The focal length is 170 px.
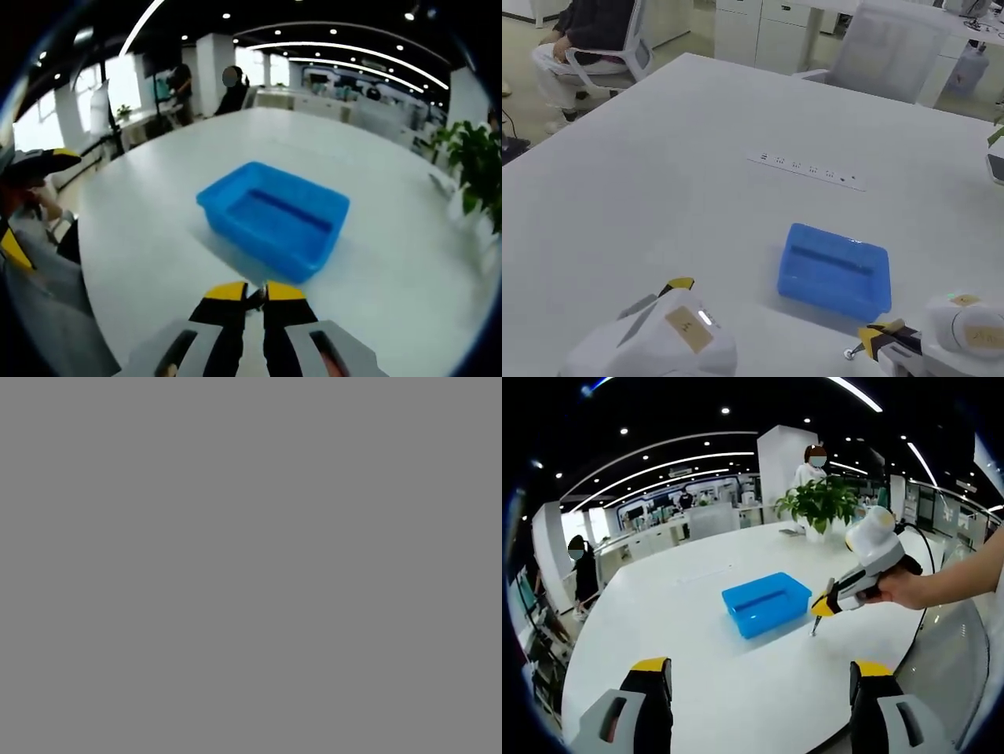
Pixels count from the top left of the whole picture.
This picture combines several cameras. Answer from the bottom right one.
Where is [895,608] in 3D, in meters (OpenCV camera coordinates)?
(0.348, 0.074, 0.323)

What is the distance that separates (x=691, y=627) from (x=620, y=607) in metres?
0.362

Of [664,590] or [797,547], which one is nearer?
[664,590]

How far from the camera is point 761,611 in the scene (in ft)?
1.253

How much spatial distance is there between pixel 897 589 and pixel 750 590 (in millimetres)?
317

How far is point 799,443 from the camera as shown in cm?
219.4

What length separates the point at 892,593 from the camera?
18.7cm

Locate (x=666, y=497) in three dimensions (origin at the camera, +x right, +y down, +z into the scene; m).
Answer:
(-2.987, -2.589, 4.070)

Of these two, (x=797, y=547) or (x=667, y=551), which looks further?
(x=667, y=551)

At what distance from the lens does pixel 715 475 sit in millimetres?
4361

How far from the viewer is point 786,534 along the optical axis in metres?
0.931

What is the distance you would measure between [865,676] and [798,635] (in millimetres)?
249

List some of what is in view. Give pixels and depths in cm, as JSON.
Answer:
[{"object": "green plant", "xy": [819, 502], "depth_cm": 58.9}, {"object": "tweezers", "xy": [818, 619], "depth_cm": 29.6}]

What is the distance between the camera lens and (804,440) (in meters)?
2.191

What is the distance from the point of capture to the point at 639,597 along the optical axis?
1.601 feet

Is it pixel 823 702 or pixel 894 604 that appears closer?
pixel 823 702

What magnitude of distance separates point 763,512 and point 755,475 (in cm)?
230.6

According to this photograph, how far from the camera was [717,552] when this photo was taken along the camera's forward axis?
2.552 ft
